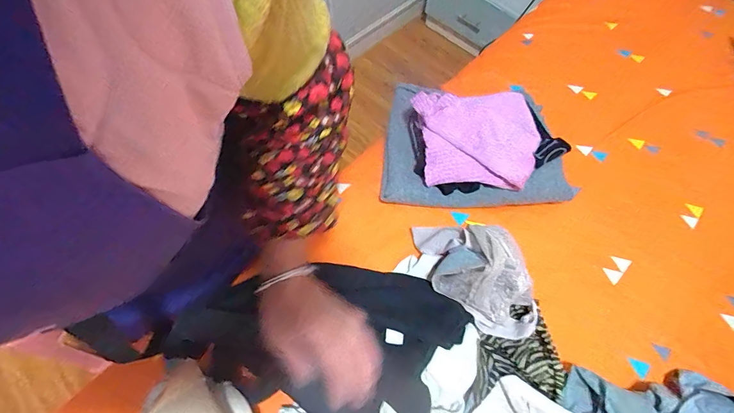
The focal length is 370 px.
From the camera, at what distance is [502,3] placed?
50.72 inches

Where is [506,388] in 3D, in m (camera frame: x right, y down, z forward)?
(0.180, 0.234, 0.473)

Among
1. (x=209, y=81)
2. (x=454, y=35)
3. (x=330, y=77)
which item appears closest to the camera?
(x=209, y=81)

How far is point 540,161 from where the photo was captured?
599 millimetres

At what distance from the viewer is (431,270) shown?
1.794 feet

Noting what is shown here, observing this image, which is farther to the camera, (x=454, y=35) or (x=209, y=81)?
(x=454, y=35)

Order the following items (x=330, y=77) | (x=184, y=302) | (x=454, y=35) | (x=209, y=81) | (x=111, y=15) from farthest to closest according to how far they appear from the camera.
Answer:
1. (x=454, y=35)
2. (x=184, y=302)
3. (x=330, y=77)
4. (x=209, y=81)
5. (x=111, y=15)

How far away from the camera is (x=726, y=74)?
811 millimetres

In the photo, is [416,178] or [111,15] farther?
[416,178]

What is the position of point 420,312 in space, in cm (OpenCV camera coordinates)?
(6.5, 12.9, 44.9)

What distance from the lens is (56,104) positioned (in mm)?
110

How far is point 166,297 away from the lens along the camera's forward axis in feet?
1.425

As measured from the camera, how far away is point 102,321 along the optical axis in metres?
0.340

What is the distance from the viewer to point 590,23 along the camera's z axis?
873mm

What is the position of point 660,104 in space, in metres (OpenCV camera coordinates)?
(0.617, -0.214, 0.775)

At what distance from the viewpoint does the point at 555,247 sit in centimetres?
61.1

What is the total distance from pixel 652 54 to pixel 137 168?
1069mm

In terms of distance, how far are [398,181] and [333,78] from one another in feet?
1.092

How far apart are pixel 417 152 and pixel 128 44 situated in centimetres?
56.0

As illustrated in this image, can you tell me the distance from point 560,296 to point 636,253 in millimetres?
165

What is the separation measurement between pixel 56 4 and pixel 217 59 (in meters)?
0.045

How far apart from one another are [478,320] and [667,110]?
646mm
